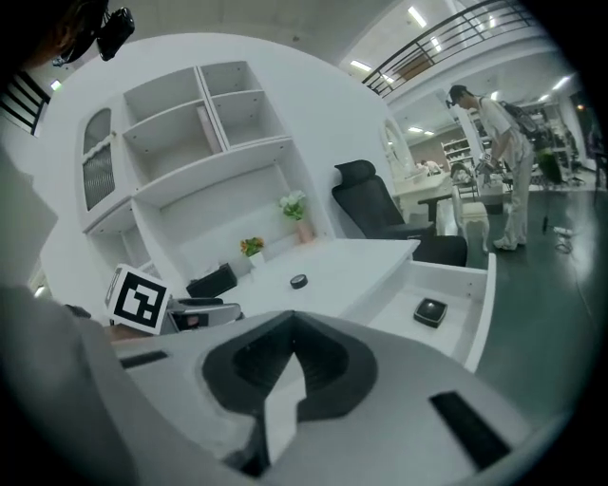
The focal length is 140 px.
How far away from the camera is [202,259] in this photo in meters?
0.654

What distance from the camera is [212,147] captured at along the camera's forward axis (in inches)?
17.46

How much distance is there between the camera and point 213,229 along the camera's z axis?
672mm

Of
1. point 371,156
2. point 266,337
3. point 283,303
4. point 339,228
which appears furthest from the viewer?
point 371,156

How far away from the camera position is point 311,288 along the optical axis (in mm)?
355

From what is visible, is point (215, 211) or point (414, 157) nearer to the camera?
point (215, 211)

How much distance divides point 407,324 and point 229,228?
0.799 meters

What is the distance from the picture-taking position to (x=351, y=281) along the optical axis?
0.312 metres

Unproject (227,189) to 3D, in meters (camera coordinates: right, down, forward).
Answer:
(-0.370, -0.285, 0.690)

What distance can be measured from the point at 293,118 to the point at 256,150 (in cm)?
53.4

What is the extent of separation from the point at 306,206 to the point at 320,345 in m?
0.701

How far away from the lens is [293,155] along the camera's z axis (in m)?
0.617

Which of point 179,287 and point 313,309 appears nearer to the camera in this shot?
point 313,309

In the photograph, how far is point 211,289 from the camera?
55.2 cm

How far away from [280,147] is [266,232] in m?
0.444

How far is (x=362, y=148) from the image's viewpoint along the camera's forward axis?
3.503 ft

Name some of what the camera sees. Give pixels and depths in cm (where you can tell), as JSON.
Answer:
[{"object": "drawer", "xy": [479, 302]}, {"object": "small round makeup compact", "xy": [298, 280], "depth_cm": 38.2}, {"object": "black square compact", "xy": [430, 310]}]

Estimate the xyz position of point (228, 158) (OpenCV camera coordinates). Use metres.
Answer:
(-0.278, -0.344, 0.497)
